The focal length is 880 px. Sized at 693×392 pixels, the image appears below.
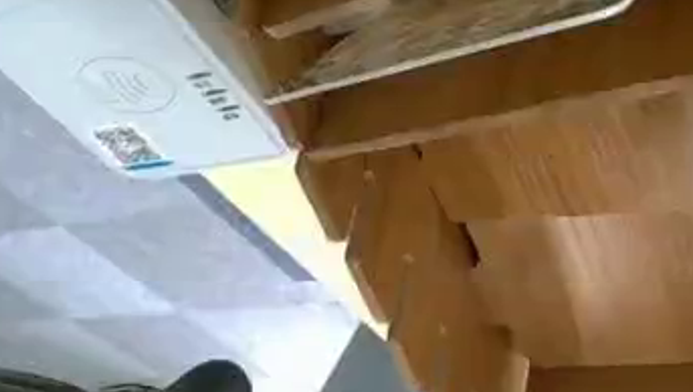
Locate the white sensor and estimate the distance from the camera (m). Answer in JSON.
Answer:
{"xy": [69, 15], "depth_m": 0.249}

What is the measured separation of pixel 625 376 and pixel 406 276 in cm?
7.9

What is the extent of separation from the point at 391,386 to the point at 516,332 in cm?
118.8

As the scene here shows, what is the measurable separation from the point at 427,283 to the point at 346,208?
0.04 meters

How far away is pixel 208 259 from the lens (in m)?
2.27

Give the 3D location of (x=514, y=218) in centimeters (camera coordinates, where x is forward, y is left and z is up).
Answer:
(23.1, -4.4, -0.6)

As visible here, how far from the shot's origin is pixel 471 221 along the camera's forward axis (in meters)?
0.24

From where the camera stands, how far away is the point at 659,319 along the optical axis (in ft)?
0.79

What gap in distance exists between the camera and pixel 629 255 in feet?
0.75

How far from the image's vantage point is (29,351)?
3318 mm

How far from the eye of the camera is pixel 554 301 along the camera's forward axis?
25.0 cm

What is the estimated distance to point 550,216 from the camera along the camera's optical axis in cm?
22.1

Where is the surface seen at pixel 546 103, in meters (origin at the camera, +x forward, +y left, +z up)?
(0.163, -0.037, 0.017)

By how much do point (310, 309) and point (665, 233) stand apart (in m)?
2.23

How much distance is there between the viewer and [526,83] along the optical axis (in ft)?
0.55
